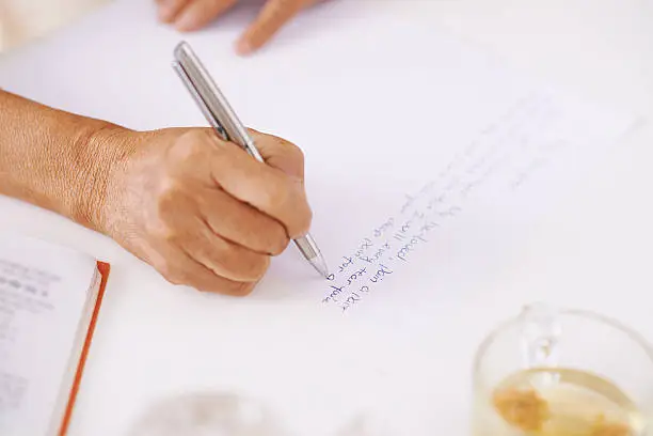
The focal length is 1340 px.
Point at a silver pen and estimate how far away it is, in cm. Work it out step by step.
Pixel: (229, 127)
Endpoints: (176, 46), (328, 275)
Apparent span = √((328 - 176)² + (275 - 46)²) = 275 px
True span ≈ 13.1 cm
Distance from the camera = focal length · true span / apparent span = 1340 · 13.1 / 275 = 63.8 cm
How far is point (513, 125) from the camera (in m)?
0.763
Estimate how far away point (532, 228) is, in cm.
69.6
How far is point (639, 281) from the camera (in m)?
0.663
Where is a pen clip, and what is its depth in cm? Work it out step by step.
Pixel: (200, 100)
Endpoints: (173, 61), (227, 140)
Apparent span = √((227 - 173)² + (140 - 61)²) = 96 px
True span ≈ 4.6 cm
Distance from the camera = focal length · true span / apparent span = 1340 · 4.6 / 96 = 64.2 cm
